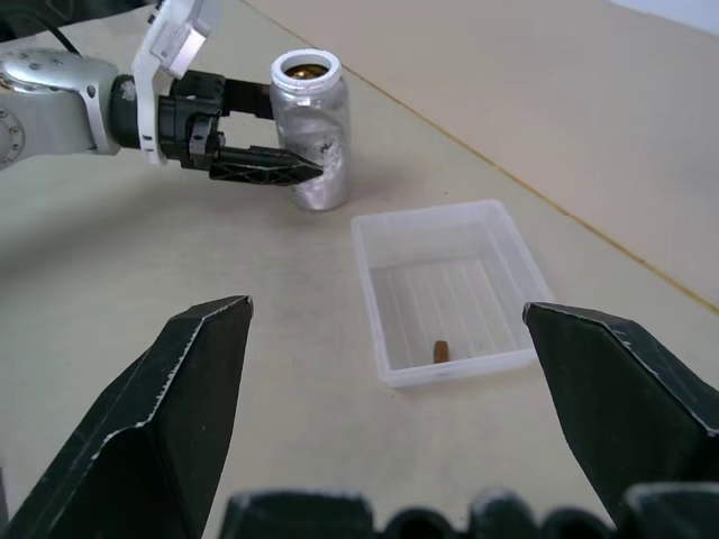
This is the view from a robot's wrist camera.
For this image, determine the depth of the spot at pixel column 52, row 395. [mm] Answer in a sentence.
The camera sees the spot at pixel column 52, row 395 at a depth of 259 mm.
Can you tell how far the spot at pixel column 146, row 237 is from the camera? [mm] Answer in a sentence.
The spot at pixel column 146, row 237 sits 338 mm from the camera.
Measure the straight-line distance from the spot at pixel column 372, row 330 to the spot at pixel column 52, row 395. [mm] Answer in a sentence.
From the spot at pixel column 372, row 330 to the spot at pixel column 52, row 395 it is 195 mm.
